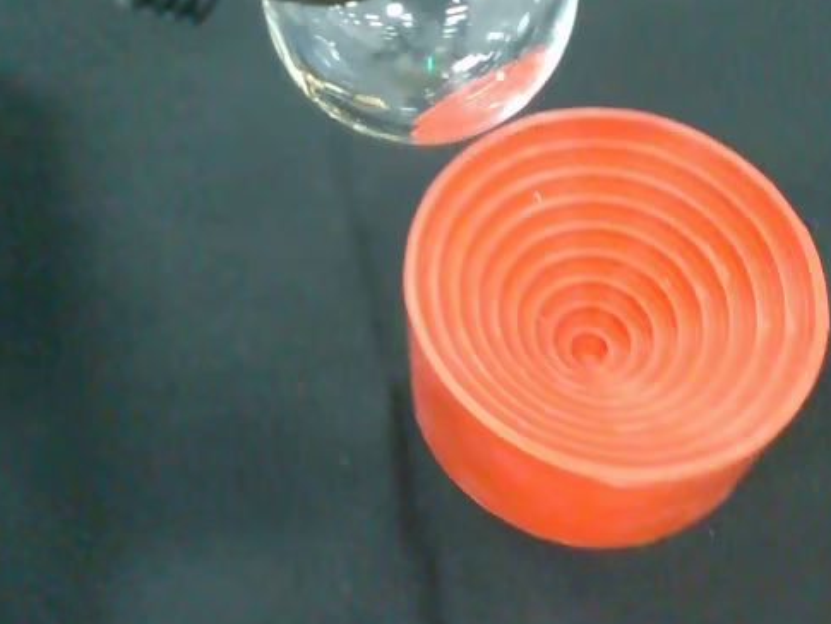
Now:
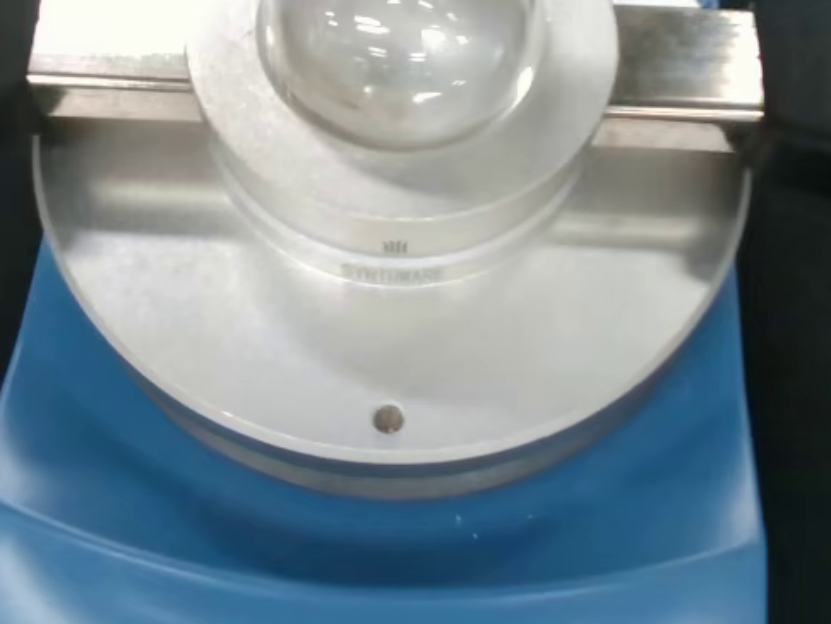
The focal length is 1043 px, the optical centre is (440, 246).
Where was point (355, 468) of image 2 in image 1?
out of view
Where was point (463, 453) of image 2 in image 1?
out of view
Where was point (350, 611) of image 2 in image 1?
out of view
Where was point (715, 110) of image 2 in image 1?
out of view
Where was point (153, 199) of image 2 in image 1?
out of view
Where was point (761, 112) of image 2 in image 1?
out of view
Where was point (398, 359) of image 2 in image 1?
out of view
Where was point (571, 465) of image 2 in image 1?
out of view
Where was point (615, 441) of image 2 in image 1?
out of view
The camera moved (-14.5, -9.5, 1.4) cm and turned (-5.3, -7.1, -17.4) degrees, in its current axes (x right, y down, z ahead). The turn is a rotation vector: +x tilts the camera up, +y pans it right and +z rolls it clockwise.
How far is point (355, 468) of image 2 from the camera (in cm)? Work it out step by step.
In image 1: out of view, so can't triangulate
Depth by eye ≈ 18.8 cm
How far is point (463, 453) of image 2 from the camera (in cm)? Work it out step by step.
In image 1: out of view, so can't triangulate
Depth by eye ≈ 18.5 cm
